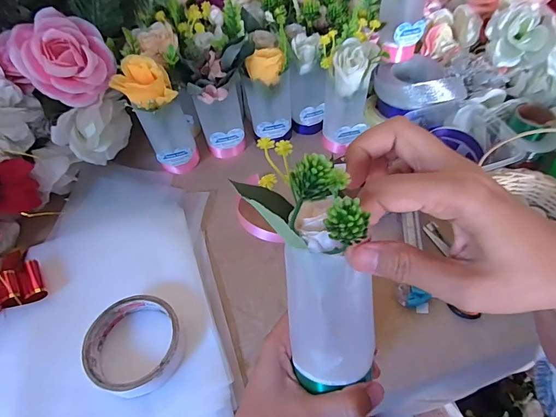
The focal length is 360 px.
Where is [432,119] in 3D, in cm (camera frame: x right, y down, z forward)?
(21.7, -12.6, 51.2)

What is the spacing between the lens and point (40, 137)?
1.475 feet

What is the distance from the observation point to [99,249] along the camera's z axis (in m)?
0.419

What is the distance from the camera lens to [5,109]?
40.8 centimetres

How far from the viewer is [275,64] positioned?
1.404ft

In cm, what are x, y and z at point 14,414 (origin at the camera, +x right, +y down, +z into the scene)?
(-23.0, 18.0, 31.7)

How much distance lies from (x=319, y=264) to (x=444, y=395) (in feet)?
0.931

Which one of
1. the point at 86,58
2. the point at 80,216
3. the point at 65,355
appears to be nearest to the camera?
the point at 65,355

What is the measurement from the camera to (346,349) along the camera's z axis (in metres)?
0.220

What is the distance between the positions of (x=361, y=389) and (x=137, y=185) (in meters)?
0.379

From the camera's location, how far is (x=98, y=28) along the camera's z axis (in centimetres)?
40.3

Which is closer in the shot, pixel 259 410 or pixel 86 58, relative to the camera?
pixel 259 410

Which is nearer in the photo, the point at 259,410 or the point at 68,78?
the point at 259,410

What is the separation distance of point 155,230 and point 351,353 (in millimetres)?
297

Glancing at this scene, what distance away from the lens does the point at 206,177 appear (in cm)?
48.6

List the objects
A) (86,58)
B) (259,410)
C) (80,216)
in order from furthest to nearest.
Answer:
(80,216) → (86,58) → (259,410)

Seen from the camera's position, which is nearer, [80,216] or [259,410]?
[259,410]

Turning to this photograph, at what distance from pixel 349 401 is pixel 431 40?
0.480 m

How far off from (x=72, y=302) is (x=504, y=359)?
43.4 centimetres

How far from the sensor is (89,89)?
415 mm

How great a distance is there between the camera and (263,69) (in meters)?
0.431

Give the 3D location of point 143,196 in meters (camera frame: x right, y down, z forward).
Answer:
(-0.175, -0.016, 0.475)

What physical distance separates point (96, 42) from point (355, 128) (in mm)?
320
